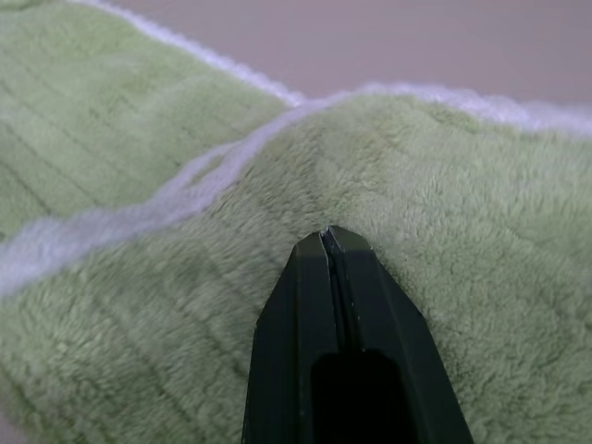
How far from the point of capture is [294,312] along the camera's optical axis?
0.067 m

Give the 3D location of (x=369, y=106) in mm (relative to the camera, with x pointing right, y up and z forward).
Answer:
(25, 37, 116)

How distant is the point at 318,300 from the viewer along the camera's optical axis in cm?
6.7

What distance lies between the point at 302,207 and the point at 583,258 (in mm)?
67

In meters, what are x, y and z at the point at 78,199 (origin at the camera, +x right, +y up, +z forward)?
(-0.063, 0.007, 0.107)

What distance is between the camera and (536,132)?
10.1 cm

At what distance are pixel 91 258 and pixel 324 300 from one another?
0.192 ft

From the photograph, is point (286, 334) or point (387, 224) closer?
point (286, 334)

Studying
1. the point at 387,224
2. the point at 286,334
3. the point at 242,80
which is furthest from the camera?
the point at 242,80

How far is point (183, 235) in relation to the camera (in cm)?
9.4

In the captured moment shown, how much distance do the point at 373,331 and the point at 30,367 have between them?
0.230 feet

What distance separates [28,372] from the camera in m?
0.074

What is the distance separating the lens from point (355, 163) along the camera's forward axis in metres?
0.106

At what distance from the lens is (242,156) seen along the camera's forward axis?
4.42 inches

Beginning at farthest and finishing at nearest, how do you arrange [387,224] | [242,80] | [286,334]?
[242,80], [387,224], [286,334]

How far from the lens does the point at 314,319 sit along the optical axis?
0.211ft

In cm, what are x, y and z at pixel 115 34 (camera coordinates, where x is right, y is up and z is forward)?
(-8.2, 8.7, 16.8)

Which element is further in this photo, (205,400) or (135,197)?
(135,197)

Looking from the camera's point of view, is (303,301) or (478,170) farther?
(478,170)

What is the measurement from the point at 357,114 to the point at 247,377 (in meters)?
0.083

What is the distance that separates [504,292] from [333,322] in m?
0.043

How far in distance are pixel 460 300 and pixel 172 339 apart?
64 millimetres

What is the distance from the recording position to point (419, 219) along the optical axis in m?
0.092
